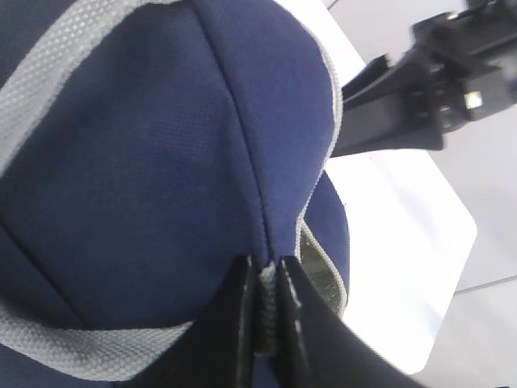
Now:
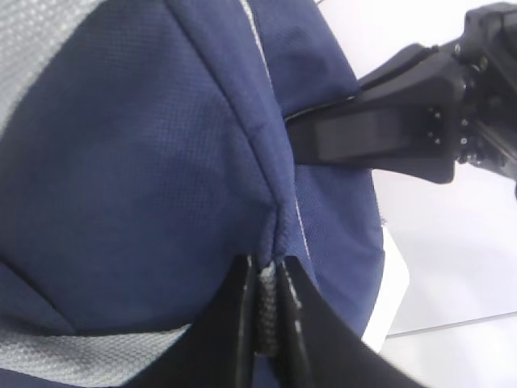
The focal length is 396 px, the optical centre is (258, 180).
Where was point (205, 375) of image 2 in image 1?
on the gripper
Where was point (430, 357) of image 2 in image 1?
[507, 306]
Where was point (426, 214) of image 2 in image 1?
[489, 169]
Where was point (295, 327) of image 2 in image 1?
on the gripper
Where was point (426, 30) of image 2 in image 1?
out of view
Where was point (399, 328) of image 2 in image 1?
[472, 282]
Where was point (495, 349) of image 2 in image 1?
out of view
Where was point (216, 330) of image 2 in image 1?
on the gripper
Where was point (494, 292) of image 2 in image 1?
out of view
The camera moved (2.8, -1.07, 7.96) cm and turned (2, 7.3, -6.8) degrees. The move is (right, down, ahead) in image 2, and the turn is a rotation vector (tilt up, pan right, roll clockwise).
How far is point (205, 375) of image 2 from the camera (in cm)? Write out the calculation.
Same point in image 1: it moves with the camera, so can't triangulate
Depth by eye ≈ 6.3 cm
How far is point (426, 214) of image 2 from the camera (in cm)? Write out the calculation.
Same point in image 1: (489, 169)
Lens distortion: small
Without the rotation = (489, 169) rotated by (-2, -7.3, 6.8) degrees = (425, 206)
Parallax in y = 206 − 214 = -8 px, too small to triangulate
Depth by eye ≈ 82.2 cm
